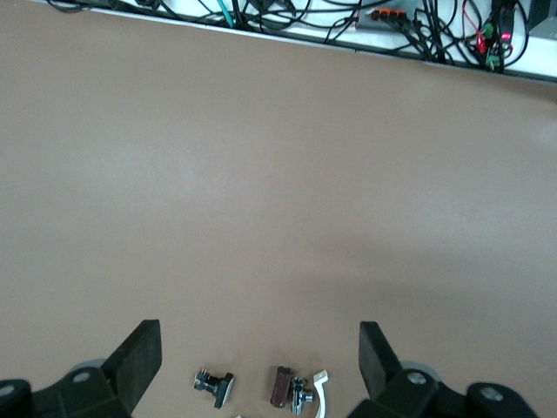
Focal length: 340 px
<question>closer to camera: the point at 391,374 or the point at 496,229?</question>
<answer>the point at 391,374</answer>
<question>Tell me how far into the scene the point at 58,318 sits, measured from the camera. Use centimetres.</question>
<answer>about 60.5 centimeters</answer>
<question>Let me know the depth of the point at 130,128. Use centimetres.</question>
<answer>about 60.2 centimeters</answer>
